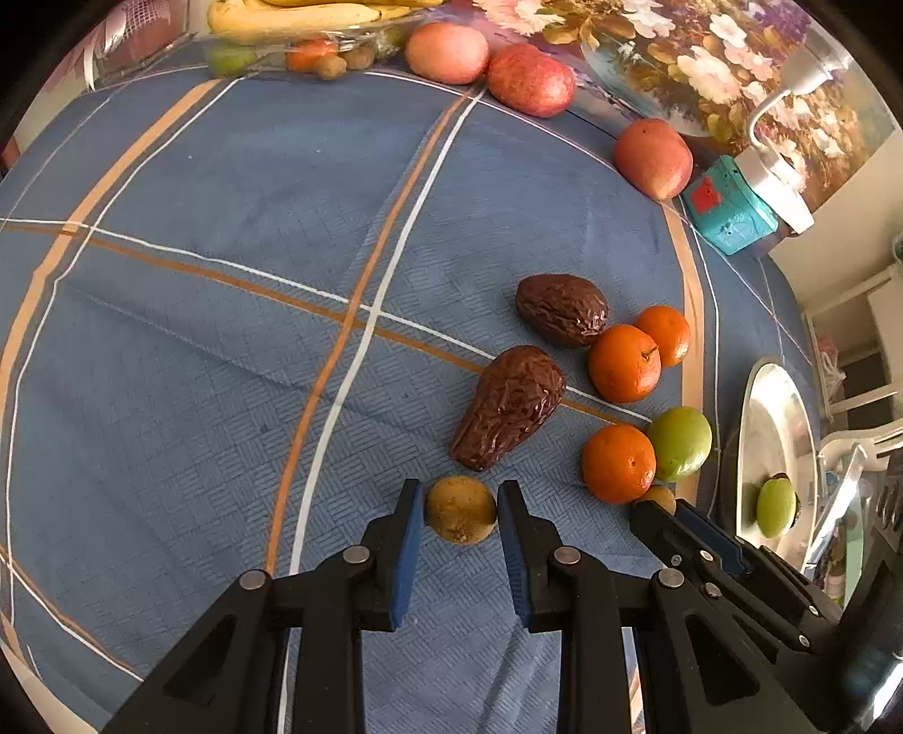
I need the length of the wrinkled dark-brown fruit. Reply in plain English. That's around 5.3 cm.
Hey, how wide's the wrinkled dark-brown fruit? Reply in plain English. About 2.8 cm.
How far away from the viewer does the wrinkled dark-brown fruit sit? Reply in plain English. I'd estimate 12.4 cm.
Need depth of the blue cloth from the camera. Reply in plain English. That's 11.7 cm.
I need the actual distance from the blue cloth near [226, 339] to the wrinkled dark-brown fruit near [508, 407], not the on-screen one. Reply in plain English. My estimate is 11.5 cm.
